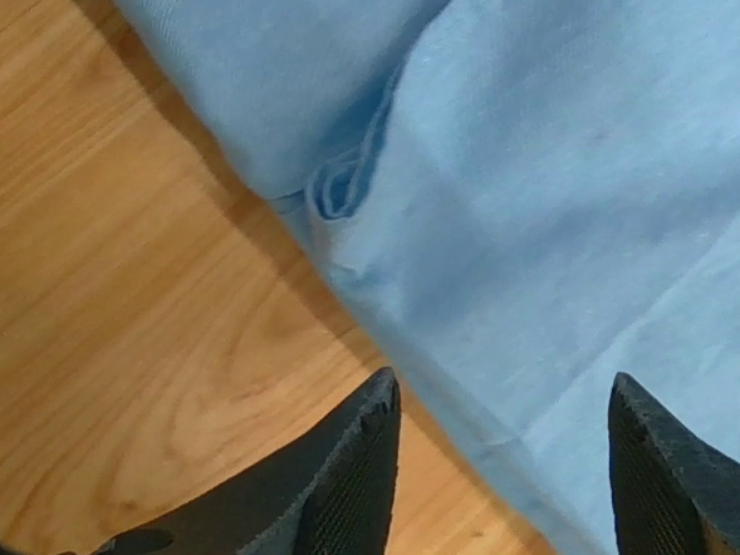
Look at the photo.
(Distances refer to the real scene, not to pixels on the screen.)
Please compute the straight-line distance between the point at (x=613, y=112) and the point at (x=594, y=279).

3.8 cm

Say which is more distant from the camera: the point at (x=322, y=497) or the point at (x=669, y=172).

the point at (x=669, y=172)

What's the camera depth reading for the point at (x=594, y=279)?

18.5 cm

